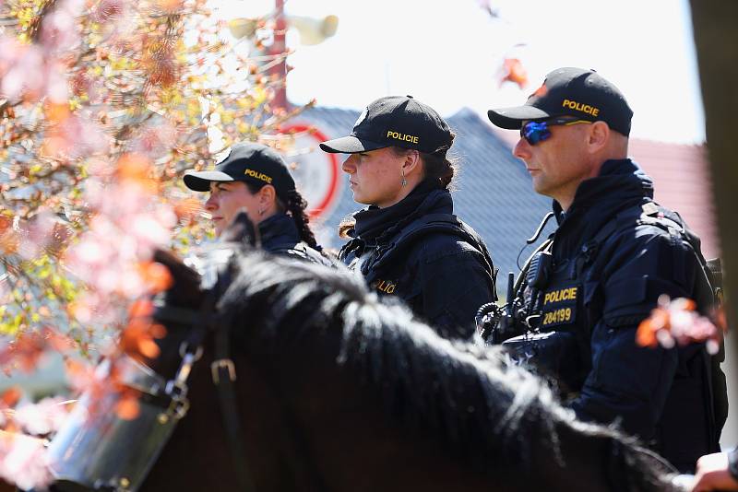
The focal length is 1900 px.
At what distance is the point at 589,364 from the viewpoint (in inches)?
222

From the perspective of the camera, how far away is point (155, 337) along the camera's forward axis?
3.90 meters

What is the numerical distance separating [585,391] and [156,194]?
4283 mm

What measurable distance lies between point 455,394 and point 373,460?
21 centimetres

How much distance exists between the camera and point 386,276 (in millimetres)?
7656

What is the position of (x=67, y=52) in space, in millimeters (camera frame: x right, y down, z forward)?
(-1333, -860, 8398)

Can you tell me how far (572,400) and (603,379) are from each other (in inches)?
4.1

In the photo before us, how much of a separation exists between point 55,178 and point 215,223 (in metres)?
0.96

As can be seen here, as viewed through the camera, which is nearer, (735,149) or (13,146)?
(735,149)

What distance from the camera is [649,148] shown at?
3650 cm

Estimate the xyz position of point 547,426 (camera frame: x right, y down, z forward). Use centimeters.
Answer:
(37, 37, 390)

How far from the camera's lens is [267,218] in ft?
29.1

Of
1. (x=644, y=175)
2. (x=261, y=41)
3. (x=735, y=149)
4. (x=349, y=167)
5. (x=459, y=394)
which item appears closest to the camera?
(x=735, y=149)

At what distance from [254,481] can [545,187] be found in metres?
2.94

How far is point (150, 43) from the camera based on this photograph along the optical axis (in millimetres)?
9398

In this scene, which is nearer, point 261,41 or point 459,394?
point 459,394

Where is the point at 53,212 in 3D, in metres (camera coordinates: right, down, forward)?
(-1.60, -0.17, 9.63)

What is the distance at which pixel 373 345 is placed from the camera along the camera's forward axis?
3.83 meters

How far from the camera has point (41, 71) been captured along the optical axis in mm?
7023

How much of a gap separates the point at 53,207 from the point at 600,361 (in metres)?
4.96

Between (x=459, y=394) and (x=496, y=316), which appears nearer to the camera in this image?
(x=459, y=394)

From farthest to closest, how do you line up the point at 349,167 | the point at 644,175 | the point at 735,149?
the point at 349,167 > the point at 644,175 > the point at 735,149

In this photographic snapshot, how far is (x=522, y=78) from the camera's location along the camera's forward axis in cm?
568
